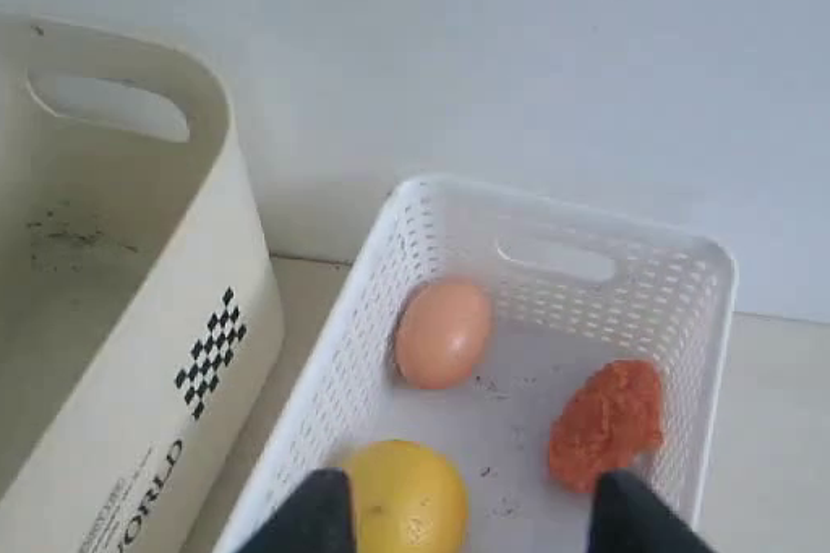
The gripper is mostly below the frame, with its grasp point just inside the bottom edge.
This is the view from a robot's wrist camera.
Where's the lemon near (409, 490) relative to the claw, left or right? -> left
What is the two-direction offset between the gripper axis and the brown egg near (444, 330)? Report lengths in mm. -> left 10 millimeters, then down 63 millimeters
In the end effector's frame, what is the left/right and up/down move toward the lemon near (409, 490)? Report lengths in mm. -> left 22 millimeters, then down 97 millimeters
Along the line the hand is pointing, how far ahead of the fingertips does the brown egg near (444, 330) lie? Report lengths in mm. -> 236 millimeters
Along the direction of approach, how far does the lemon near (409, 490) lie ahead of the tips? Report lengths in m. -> 0.158 meters
